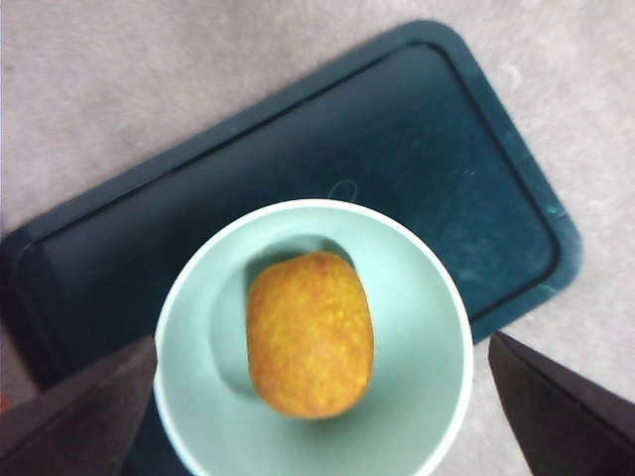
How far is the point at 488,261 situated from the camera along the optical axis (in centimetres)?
23.9

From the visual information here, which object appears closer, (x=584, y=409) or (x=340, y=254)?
(x=584, y=409)

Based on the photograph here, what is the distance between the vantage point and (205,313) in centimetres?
20.5

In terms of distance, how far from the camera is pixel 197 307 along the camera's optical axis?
199mm

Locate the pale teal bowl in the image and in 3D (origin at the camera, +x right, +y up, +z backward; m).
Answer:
[429,326], at (0.045, -0.038, -0.195)

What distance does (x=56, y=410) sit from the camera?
0.085 meters

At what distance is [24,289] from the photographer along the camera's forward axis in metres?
0.221

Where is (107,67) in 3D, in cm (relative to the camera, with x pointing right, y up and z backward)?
(-11.7, 9.2, -24.3)

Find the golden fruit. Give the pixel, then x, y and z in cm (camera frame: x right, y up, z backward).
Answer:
[309, 332], at (-0.7, -4.0, -18.8)

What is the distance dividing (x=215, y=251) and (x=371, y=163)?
10.0cm

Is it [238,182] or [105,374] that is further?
[238,182]

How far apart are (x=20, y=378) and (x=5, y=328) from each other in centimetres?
2.5

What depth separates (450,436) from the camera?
0.172 m

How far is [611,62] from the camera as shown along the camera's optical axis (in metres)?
0.257

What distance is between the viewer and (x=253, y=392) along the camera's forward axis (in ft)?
0.721

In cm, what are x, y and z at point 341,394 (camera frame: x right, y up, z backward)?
(0.7, -6.5, -18.9)

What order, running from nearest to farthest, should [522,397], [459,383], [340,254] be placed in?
[522,397] → [459,383] → [340,254]

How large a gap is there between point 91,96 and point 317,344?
17.8 cm

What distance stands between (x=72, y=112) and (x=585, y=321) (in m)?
0.295
